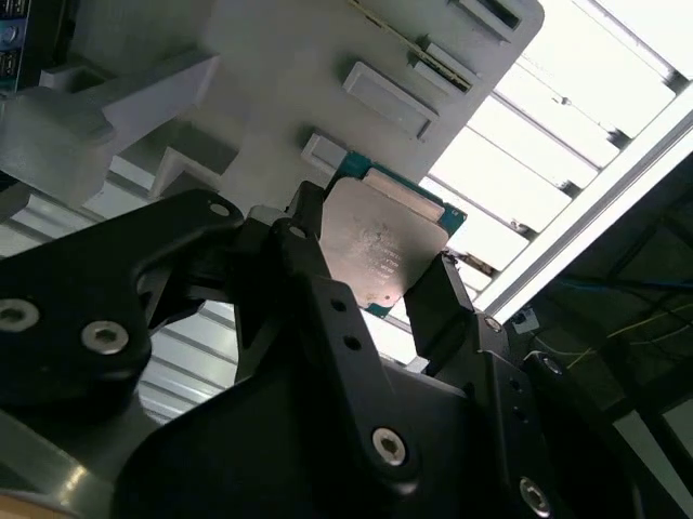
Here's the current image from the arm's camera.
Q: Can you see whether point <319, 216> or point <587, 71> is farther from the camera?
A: point <587, 71>
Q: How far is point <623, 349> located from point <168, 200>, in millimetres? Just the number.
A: 1651
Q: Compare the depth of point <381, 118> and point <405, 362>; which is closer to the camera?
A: point <381, 118>
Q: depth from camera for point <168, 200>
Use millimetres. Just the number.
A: 97
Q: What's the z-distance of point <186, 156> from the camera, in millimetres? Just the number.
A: 238
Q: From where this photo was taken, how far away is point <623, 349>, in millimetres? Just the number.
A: 1402
